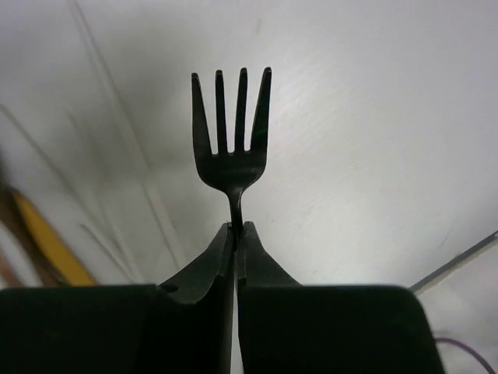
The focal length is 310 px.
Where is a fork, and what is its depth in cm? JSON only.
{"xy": [227, 171], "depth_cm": 12.3}
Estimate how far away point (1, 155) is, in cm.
14.5
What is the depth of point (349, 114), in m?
0.19
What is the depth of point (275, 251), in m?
0.24
